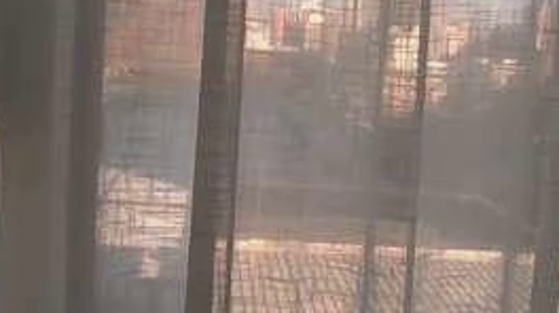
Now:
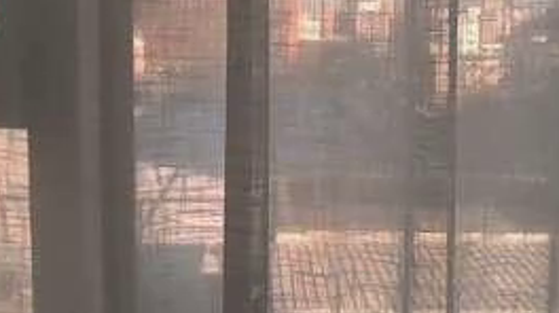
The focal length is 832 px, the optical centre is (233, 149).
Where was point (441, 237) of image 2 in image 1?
[398, 249]
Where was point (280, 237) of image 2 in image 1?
[240, 243]
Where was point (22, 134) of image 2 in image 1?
out of view
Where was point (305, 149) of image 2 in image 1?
[272, 156]
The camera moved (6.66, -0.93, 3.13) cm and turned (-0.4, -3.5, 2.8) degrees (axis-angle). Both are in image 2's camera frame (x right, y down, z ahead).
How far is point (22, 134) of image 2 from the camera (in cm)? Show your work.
In image 1: out of view, so can't triangulate
Depth by eye ≈ 282.6 cm
